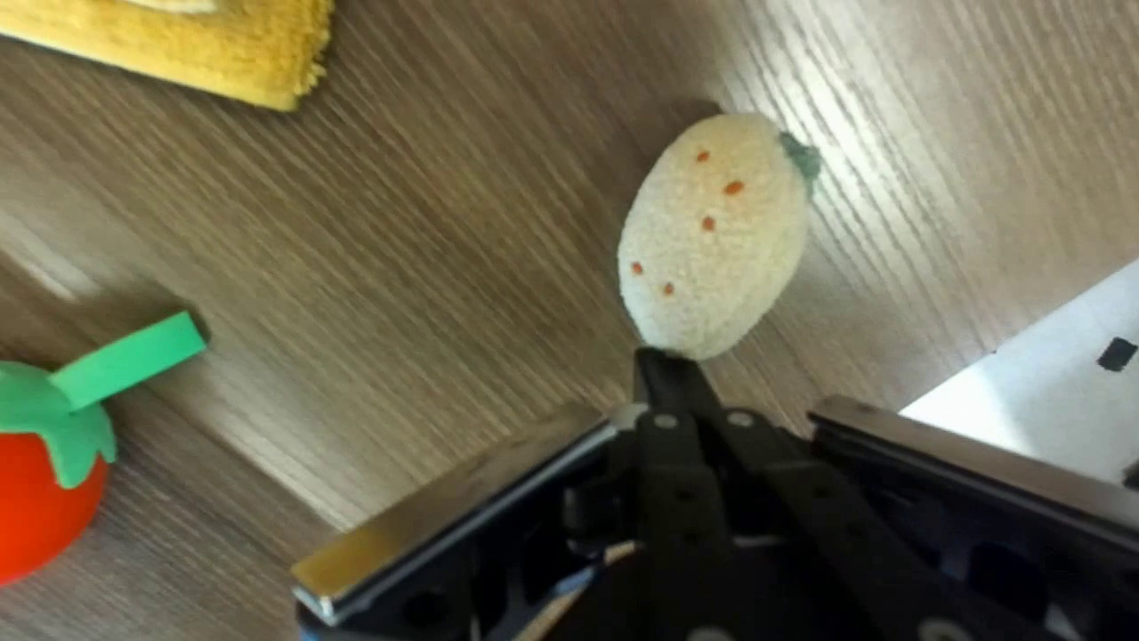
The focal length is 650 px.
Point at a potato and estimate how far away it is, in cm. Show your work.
Location: (717, 236)
Edges: (674, 352), (756, 113)
Apparent size = sqrt((756 - 674)^2 + (352 - 113)^2) = 253 px
Physical size ≈ 5.7 cm
Distance from the camera = focal length * physical size / apparent size = 650 * 5.7 / 253 = 14.6 cm
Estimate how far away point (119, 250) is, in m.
0.164
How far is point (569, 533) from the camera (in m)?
0.112
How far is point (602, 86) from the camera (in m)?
0.157
